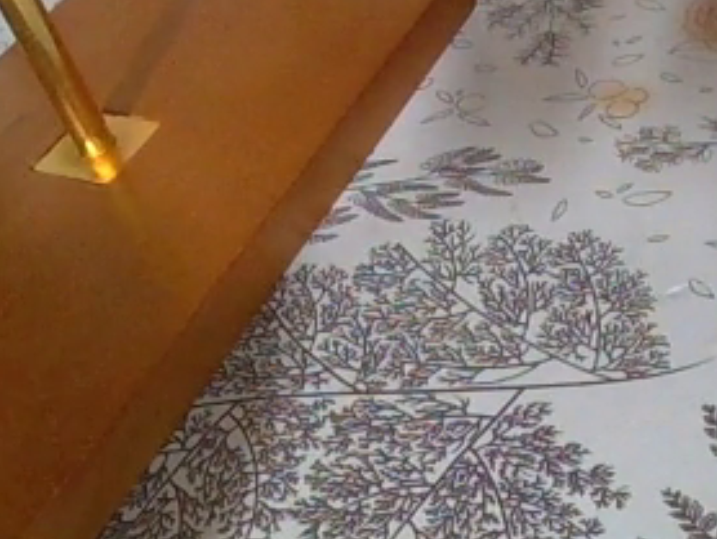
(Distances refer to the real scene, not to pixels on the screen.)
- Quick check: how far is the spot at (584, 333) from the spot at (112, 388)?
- 0.099 meters
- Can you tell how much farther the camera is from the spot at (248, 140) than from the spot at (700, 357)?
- 0.061 meters
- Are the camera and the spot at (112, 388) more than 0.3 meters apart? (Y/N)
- N
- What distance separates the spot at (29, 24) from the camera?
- 0.243 meters
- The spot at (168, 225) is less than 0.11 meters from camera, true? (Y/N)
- N
